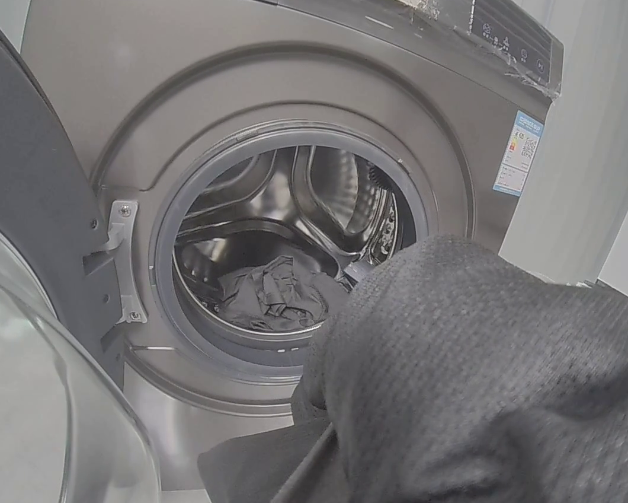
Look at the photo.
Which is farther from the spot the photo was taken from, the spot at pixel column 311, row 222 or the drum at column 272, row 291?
the spot at pixel column 311, row 222
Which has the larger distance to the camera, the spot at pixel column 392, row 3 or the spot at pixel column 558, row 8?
the spot at pixel column 558, row 8
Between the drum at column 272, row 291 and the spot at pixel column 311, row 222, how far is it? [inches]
~7.0 inches
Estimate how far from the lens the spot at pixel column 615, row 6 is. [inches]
~29.5 inches
